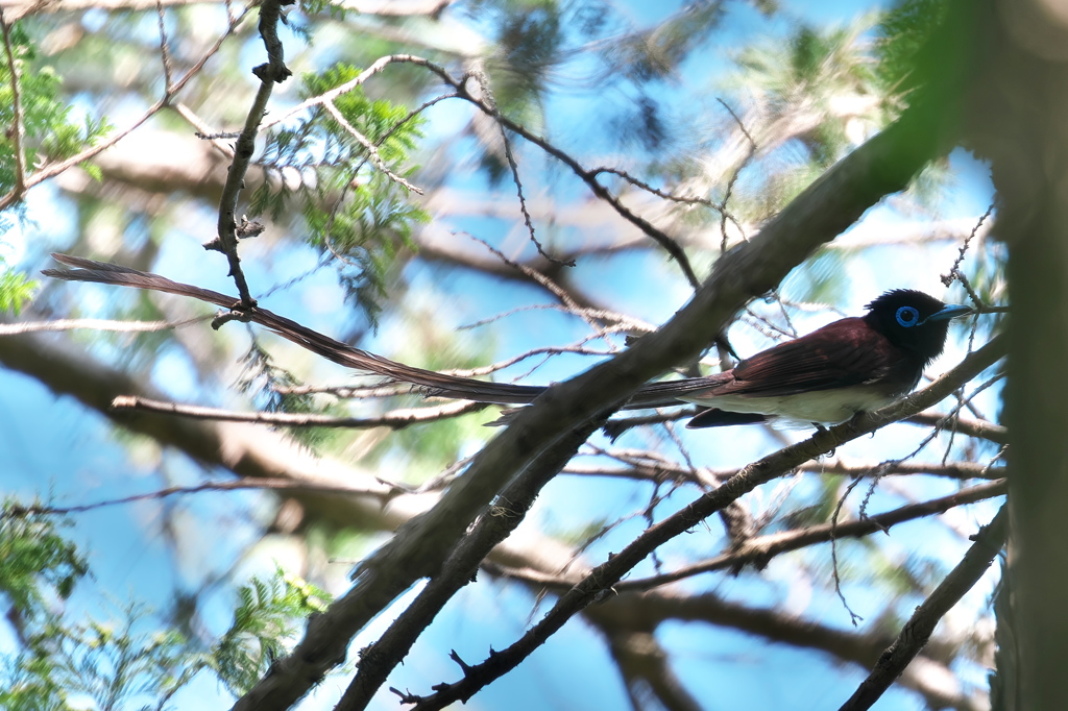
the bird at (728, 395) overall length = 44.0 centimeters.
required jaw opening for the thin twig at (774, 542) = 1.1 centimeters.
